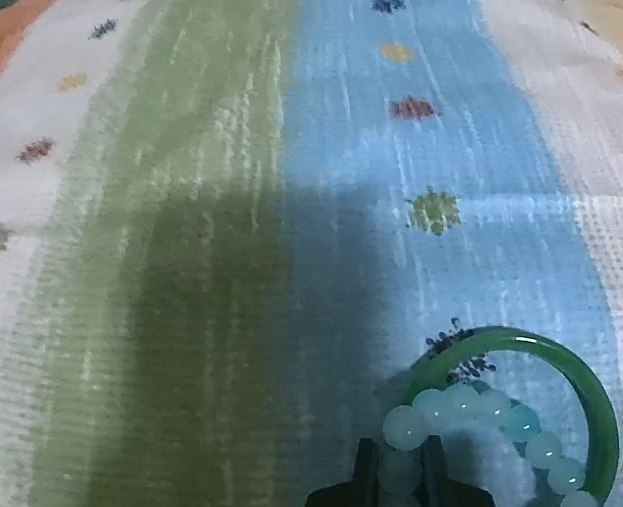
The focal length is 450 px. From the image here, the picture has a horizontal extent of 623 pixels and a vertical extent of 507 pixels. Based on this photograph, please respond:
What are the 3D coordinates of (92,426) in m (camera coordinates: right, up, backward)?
(-0.073, -0.050, -0.126)

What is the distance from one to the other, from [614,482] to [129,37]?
33.5cm

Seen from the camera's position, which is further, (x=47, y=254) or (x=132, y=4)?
(x=132, y=4)

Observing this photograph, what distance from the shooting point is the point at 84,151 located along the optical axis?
195 millimetres

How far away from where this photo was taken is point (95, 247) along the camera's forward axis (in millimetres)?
164

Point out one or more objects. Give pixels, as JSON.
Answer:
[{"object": "pale aqua bead bracelet", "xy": [492, 440]}, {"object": "green bangle", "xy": [595, 418]}]

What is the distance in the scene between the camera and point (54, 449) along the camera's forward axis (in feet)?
0.397

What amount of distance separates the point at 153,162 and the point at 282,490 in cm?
14.1

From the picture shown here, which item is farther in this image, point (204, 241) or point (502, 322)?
point (204, 241)

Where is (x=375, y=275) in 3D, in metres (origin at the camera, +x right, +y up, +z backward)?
(0.021, -0.007, -0.152)

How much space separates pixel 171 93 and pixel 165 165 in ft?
0.172

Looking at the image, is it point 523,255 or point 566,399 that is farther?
point 523,255

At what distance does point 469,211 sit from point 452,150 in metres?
0.033

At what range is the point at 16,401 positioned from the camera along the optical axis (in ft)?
0.426

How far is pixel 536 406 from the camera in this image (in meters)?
0.123

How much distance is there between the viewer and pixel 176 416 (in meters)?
0.128

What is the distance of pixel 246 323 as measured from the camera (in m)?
0.145

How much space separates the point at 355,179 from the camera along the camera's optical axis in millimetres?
175
